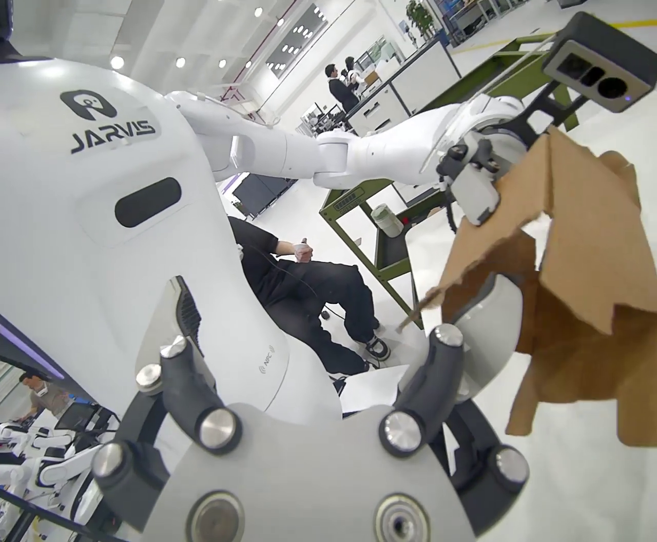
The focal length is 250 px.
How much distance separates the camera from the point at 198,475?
0.051 metres

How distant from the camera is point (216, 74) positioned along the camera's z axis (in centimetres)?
533.6

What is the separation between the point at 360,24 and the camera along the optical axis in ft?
16.447

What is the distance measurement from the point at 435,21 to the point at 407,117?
15.560 ft

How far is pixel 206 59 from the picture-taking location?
4.827 m

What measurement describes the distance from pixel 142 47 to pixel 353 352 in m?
5.406

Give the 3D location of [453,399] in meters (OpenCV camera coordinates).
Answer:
(0.041, 0.040, 0.069)

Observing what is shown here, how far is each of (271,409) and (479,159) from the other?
1.123ft

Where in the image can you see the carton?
[581, 257]

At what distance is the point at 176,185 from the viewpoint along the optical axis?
0.755 ft

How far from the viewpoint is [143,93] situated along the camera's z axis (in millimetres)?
224

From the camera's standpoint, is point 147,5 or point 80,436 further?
point 147,5

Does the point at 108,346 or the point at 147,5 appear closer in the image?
the point at 108,346

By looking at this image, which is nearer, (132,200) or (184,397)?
(184,397)

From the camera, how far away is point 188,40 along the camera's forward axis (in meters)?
4.142

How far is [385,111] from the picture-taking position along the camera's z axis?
59.39 inches

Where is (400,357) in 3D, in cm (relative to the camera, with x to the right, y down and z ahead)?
(39.9, 44.7, 114.1)

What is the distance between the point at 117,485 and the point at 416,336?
4.182 feet
